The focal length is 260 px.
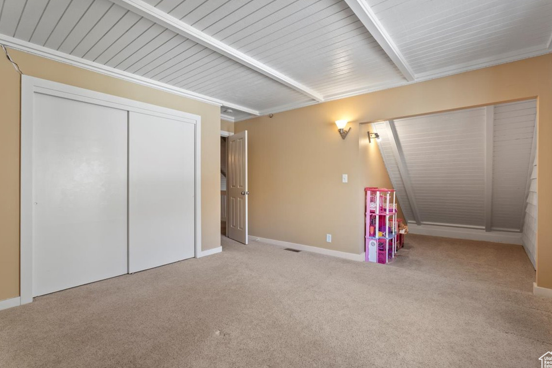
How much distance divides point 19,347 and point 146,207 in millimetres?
1811

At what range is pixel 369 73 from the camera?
10.7 ft

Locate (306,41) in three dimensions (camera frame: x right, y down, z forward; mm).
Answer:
(285, -1356, 2506)

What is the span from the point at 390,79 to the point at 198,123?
9.05 ft

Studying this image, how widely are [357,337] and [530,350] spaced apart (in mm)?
1126

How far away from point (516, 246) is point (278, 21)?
18.2ft

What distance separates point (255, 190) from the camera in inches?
205

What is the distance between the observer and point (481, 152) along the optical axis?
13.3 ft

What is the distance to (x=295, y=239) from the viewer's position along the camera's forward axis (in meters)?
4.60

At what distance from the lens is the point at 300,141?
4.54m

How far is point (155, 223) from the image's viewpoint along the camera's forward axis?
138 inches

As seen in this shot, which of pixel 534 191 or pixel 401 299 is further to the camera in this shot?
pixel 534 191

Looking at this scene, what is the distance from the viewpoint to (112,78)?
3144 mm

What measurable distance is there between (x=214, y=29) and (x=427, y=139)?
362 cm

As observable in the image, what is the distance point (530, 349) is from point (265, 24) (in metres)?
3.08

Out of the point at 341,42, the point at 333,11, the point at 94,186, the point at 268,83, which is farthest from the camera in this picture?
the point at 268,83

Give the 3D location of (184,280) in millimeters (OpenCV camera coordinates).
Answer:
(-1063, 1118, 3047)

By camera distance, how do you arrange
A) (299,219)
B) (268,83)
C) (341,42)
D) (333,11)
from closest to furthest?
(333,11) → (341,42) → (268,83) → (299,219)

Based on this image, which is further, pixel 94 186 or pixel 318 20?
pixel 94 186

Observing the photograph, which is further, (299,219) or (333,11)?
(299,219)

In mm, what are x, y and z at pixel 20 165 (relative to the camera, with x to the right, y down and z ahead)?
(-2426, -179, 2472)

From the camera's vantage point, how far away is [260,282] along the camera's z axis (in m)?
3.01

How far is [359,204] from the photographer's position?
3.90 m
